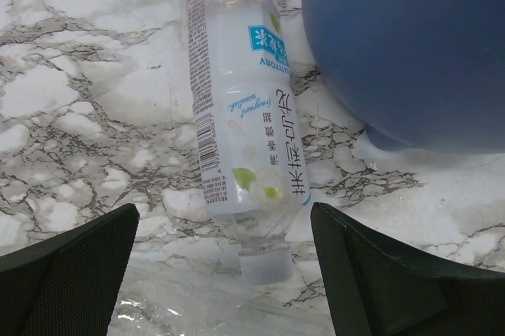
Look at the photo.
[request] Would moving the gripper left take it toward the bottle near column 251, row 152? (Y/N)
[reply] N.
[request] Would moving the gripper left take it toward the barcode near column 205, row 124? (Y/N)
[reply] Y.
